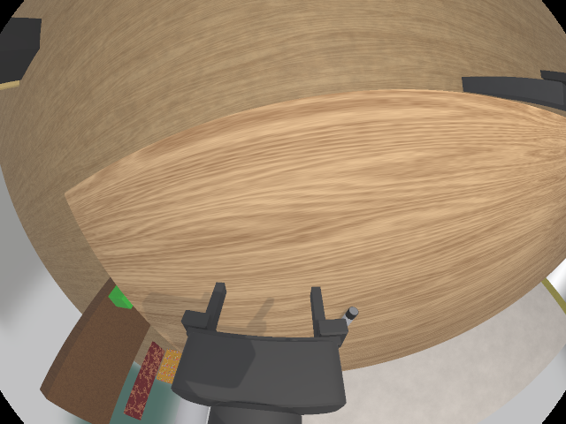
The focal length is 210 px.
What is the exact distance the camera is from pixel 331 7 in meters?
0.619

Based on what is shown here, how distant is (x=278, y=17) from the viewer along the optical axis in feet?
2.168

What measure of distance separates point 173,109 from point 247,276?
1.032m

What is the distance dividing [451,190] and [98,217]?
40.5 cm

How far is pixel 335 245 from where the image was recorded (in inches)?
7.59

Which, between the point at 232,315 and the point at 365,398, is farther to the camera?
the point at 365,398

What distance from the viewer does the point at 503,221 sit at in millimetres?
172

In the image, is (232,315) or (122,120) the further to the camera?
(122,120)

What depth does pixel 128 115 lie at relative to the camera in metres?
0.875

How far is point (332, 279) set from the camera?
0.704 ft

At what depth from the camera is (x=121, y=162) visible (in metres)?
0.159

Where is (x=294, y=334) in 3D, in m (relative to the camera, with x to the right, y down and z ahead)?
(0.016, 0.182, 0.273)

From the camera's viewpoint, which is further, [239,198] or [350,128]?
[239,198]

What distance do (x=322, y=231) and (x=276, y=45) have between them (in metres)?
0.952

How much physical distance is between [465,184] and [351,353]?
13.33 inches

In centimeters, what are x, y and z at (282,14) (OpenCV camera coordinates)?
(-0.2, -91.1, 65.3)

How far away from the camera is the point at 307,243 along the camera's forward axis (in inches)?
7.58
